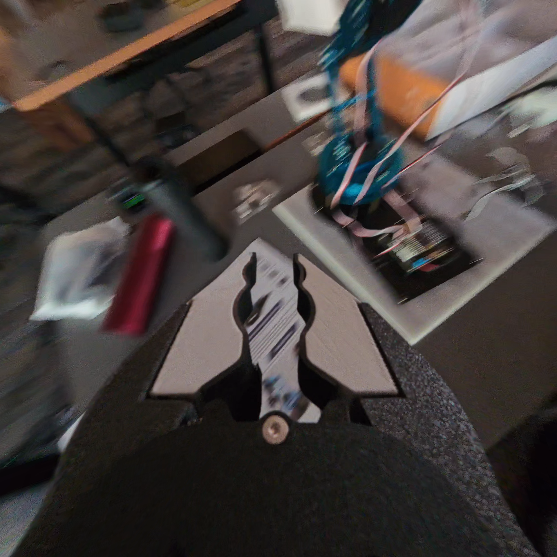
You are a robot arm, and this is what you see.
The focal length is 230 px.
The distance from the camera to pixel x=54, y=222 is 53.4 centimetres.
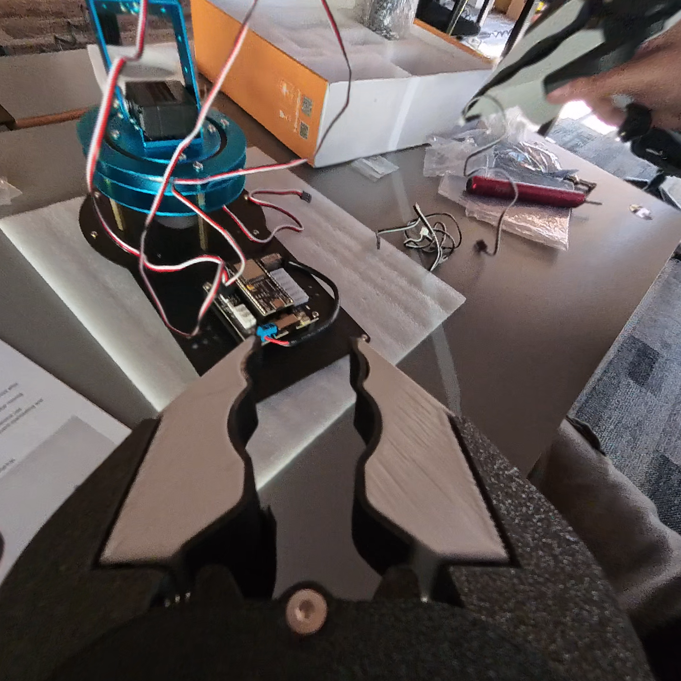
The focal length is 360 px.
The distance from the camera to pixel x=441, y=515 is 6.8 centimetres.
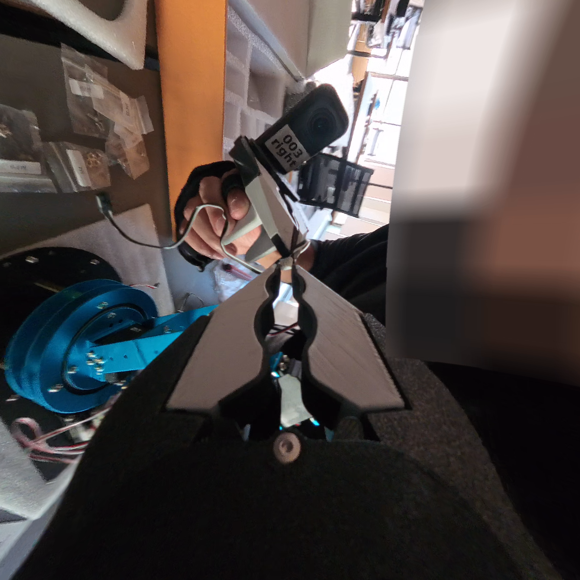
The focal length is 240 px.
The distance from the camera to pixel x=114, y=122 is 24.8 centimetres.
